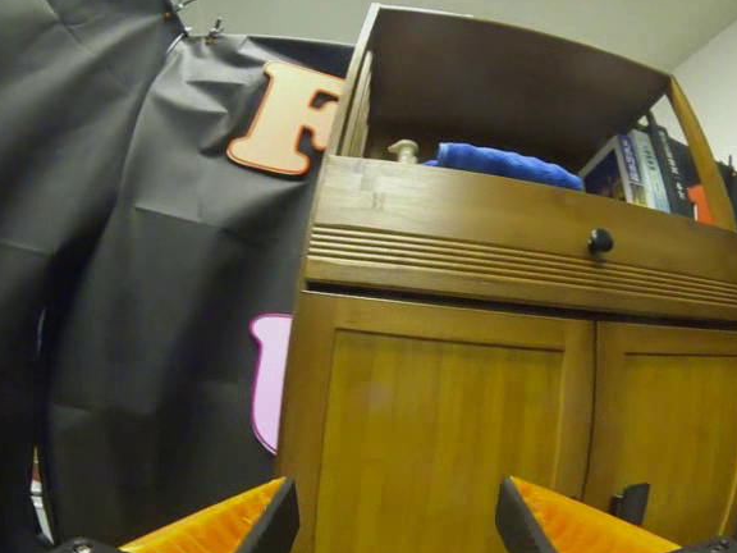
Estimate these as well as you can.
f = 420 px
### Can you tell how far the spot at pixel [630, 333] is from the camera?
(A) 68 cm
(B) 33 cm
(C) 16 cm
B

### Depth check: which is nearer the camera, the spot at pixel [586, 53] or the spot at pixel [572, 336]?
(A) the spot at pixel [586, 53]
(B) the spot at pixel [572, 336]
B

### In this picture, how far from the camera is the shoe cabinet at [530, 251]?
(A) 133 cm
(B) 35 cm
(C) 68 cm
B

### Give me the range from the camera to the spot at pixel [87, 430].
(A) 46 cm
(B) 215 cm
(C) 99 cm
A

### How far from the camera would you say the spot at pixel [578, 270] is?
(A) 35 cm
(B) 24 cm
A

### What's the depth to the spot at pixel [186, 233]?
(A) 30 cm
(B) 21 cm
(C) 61 cm
(D) 43 cm
C

### Tell me if the spot at pixel [193, 435] is nearer to the camera than 80 cm.
(A) No
(B) Yes
B

### How long would a straight line from the shoe cabinet at [530, 251] to the spot at pixel [578, 270] be?
(A) 5 cm
(B) 9 cm
(C) 3 cm
A

